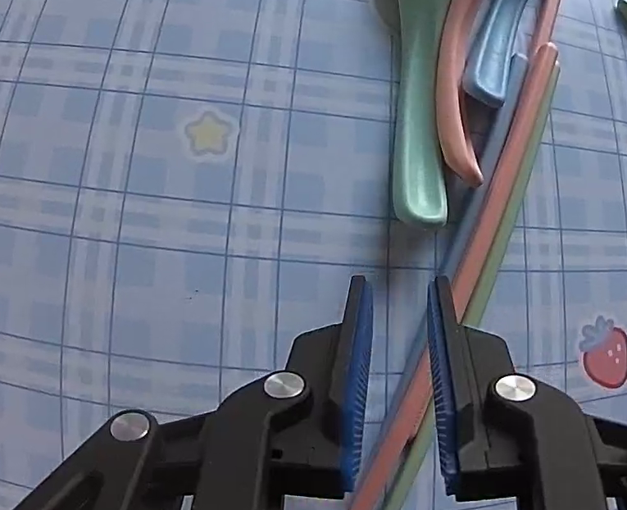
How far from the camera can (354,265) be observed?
158 millimetres

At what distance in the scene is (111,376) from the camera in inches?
5.63

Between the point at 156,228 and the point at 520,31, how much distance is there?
0.526 ft

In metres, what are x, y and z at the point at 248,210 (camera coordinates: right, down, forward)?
(-0.020, -0.013, 0.156)

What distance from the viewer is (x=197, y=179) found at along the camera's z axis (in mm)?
155

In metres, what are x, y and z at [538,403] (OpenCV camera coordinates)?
(0.035, 0.025, 0.073)

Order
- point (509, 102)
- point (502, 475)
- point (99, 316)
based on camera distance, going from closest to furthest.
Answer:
1. point (502, 475)
2. point (99, 316)
3. point (509, 102)

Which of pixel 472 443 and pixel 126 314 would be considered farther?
pixel 126 314

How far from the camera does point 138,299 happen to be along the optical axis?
147mm

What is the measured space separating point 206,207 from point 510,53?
0.125m

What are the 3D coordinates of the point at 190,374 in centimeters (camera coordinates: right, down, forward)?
(-3.7, 3.6, 14.6)

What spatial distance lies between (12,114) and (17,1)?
0.049 metres

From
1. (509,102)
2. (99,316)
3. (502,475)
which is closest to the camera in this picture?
(502,475)

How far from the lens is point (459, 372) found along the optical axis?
3.30 inches

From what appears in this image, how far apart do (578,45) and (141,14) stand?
0.182 metres

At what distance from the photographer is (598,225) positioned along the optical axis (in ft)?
0.566

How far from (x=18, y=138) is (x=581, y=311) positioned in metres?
0.207

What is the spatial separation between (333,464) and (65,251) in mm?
112

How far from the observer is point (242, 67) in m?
0.162

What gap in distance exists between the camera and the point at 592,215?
173 millimetres

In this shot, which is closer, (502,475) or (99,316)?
(502,475)

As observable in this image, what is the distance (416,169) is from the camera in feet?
0.504

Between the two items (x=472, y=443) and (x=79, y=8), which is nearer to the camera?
(x=472, y=443)
